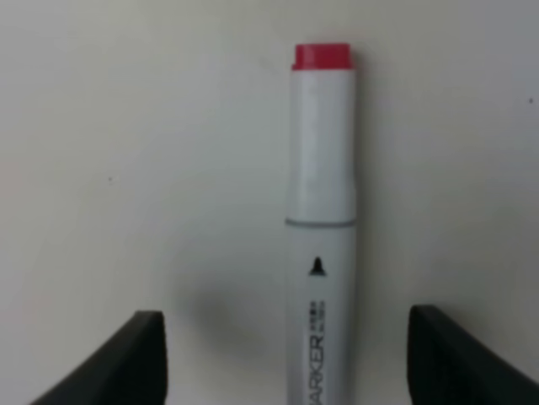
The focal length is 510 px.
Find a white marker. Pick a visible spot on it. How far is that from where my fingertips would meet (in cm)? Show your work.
Where the fingertips would meet: pixel (282, 332), depth ≈ 12.0 cm
White marker: pixel (321, 219), depth ≈ 11.4 cm
Ahead = object depth − fingertip depth = 11.4 − 12.0 = -0.6 cm
Right of the fingertips ≈ 0.8 cm
Down from the fingertips ≈ -2.6 cm
Distance = √(ahead² + right² + down²) = √((-0.6)² + 0.8² + (-2.6)²) = 2.8 cm
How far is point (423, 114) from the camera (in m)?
0.12
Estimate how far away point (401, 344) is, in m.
0.13
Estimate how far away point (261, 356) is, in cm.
14.2
